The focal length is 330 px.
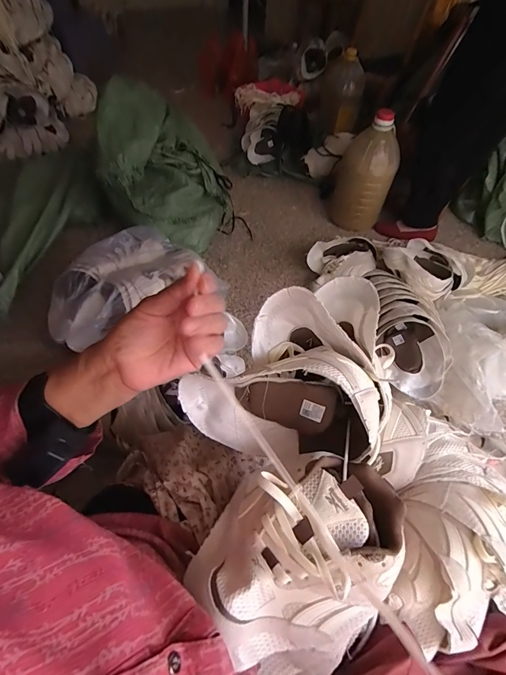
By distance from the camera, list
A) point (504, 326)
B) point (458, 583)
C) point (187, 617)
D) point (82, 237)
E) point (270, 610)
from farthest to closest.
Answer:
point (82, 237) > point (504, 326) > point (458, 583) > point (270, 610) > point (187, 617)

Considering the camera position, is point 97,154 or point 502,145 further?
point 502,145

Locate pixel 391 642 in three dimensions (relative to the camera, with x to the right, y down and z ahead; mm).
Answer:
(136, 299, 328)

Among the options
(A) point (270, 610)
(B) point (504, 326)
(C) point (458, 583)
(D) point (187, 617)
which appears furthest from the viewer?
(B) point (504, 326)

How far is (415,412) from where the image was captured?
17.62 inches

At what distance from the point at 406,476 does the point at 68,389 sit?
1.286 ft

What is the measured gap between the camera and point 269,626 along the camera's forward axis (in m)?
0.279

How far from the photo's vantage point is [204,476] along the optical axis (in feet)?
1.342

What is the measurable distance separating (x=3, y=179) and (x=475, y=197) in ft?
5.631

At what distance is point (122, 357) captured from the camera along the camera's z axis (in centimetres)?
27.8

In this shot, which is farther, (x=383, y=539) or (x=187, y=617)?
(x=383, y=539)

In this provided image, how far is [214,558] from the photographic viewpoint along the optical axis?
0.315 meters

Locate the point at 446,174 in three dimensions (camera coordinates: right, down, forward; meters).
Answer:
(0.619, -0.521, 1.066)

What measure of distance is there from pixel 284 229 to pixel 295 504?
112.5 centimetres

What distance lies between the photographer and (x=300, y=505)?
30.0 centimetres

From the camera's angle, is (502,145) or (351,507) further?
(502,145)

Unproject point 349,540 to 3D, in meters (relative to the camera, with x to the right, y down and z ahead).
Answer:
(0.085, 0.178, 0.292)

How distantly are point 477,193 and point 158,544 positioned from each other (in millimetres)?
1647

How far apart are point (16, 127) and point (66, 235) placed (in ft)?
1.631

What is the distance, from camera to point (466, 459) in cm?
41.4

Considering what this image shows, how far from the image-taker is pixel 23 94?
1.157 meters

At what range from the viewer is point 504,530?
36.5 centimetres

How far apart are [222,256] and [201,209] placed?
0.176m
